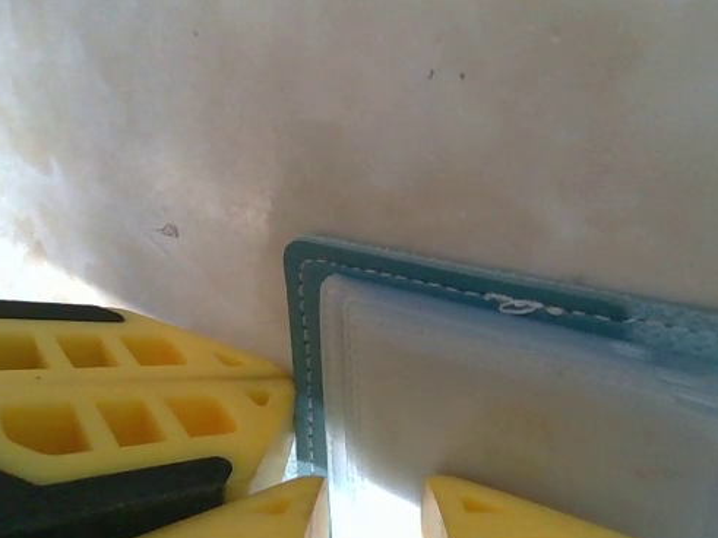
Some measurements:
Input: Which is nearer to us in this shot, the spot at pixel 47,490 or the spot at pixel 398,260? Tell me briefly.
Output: the spot at pixel 47,490
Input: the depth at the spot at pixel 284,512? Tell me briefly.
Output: Roughly 3.0 inches from the viewpoint.
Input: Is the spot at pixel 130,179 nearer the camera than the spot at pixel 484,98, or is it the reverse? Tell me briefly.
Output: The spot at pixel 484,98, by the look of it.
